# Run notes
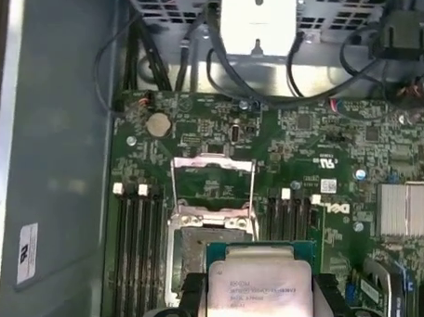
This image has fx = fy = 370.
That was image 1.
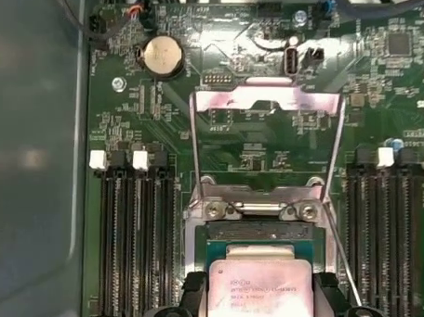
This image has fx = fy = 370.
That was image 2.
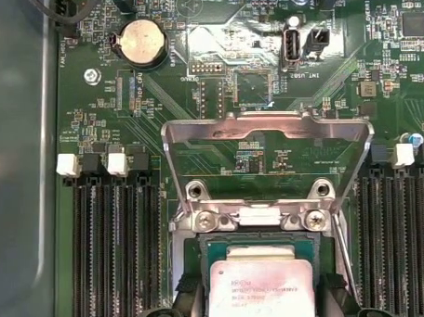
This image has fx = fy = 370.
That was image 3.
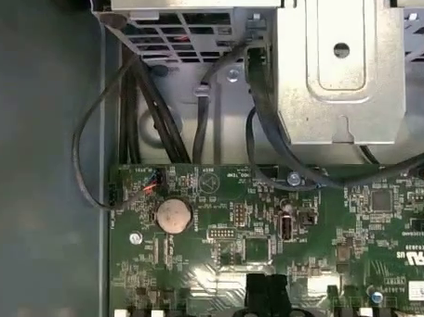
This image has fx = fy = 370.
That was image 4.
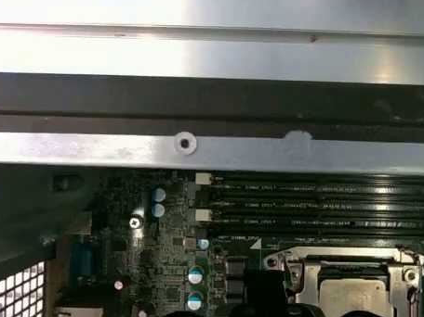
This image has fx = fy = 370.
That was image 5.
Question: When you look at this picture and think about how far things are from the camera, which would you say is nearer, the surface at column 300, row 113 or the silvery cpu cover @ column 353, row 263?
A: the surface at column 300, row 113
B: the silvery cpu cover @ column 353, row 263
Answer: A

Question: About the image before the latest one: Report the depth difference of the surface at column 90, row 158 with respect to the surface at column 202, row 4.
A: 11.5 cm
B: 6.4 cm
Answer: B

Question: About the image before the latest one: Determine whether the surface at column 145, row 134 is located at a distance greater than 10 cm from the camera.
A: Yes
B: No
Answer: A

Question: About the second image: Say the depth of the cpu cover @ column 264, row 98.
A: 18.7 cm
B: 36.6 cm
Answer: A

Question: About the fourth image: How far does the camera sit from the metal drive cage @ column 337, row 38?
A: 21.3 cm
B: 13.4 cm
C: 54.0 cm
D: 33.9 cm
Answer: B

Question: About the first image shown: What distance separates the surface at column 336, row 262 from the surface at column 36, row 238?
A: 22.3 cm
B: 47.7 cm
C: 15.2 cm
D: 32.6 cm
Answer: A

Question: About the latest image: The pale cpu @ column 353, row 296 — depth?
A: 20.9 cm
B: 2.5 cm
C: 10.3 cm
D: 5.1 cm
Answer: A

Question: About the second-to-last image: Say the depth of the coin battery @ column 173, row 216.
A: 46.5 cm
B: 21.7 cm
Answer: B

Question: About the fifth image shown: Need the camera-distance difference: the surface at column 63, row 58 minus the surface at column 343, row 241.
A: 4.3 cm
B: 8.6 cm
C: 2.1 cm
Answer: A

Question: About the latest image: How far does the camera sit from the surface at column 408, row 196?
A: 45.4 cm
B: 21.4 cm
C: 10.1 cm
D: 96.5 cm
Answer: B

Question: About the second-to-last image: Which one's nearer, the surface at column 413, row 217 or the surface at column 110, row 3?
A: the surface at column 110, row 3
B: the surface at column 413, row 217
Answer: A

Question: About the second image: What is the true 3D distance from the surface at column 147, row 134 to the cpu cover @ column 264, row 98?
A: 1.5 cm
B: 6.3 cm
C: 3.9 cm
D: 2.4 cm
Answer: B

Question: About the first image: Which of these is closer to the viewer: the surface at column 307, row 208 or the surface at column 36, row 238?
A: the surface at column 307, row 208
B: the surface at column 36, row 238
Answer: B

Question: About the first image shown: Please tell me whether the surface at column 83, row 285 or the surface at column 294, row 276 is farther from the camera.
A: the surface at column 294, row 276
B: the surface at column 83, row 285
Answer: B

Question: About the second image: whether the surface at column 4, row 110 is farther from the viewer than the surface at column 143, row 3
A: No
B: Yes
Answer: A

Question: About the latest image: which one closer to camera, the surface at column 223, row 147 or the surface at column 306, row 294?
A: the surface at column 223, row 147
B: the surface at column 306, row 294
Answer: A

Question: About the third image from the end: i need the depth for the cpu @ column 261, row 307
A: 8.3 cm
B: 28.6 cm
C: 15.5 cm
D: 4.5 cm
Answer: C

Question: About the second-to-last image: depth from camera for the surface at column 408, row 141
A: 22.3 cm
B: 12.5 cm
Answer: A

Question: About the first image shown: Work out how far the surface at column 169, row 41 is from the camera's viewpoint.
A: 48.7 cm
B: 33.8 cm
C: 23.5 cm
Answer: B

